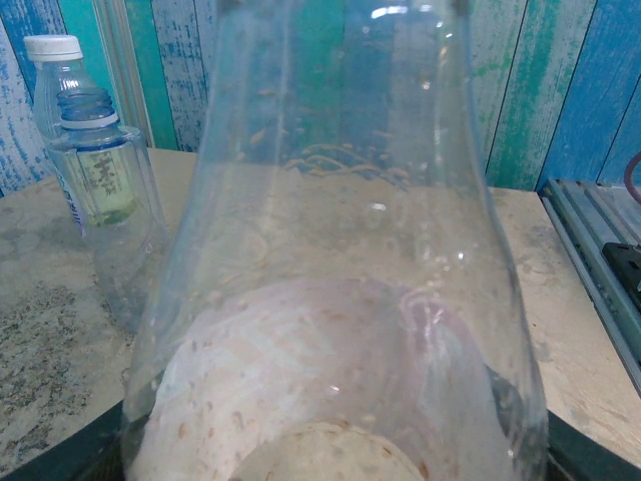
### How far does the camera sit from the point at (x=497, y=58) (cm)?
54.4

### distance from camera to the point at (x=193, y=46) (cm)?
65.2

### Could you work out the distance between the point at (x=497, y=58) and the point at (x=94, y=312) (cm)?
58.2

